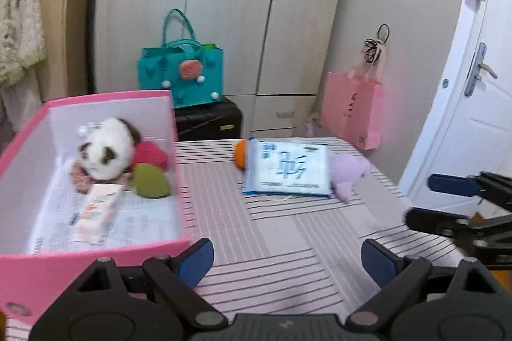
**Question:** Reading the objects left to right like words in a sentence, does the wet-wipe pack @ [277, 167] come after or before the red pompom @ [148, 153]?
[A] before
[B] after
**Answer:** [B]

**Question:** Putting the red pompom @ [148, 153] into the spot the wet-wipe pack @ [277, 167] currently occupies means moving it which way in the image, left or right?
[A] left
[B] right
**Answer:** [B]

